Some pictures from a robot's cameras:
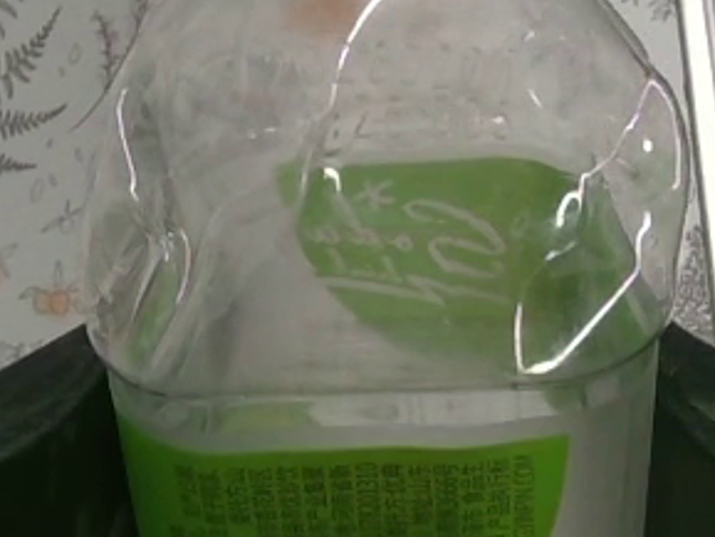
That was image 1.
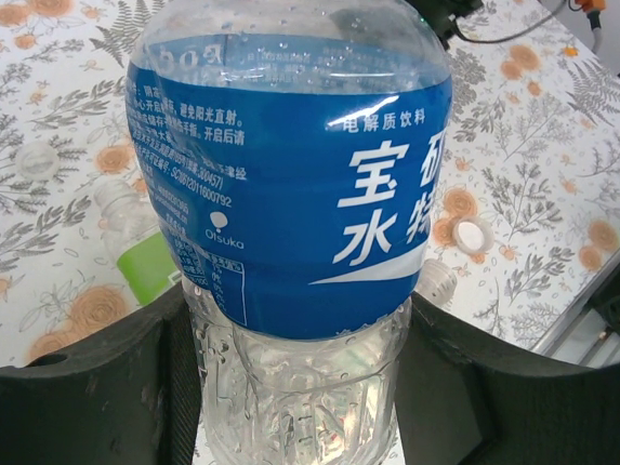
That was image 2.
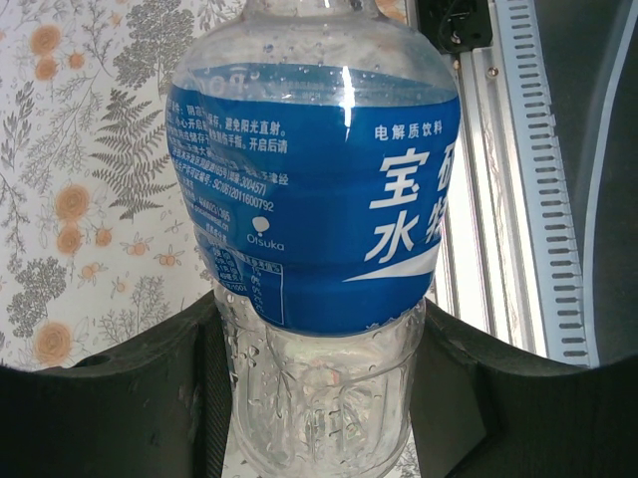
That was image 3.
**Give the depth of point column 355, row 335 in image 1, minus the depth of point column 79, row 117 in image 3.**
-36 centimeters

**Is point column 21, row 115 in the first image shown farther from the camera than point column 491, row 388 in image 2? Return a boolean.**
true

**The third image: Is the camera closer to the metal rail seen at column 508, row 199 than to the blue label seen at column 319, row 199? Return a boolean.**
false

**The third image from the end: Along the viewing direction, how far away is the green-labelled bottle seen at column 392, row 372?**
approximately 8 centimeters

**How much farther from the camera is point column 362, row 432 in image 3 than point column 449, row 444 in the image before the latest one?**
2 centimeters

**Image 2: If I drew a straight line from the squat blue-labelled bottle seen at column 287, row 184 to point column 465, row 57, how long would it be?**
approximately 58 centimeters

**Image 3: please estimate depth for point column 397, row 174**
approximately 6 centimeters

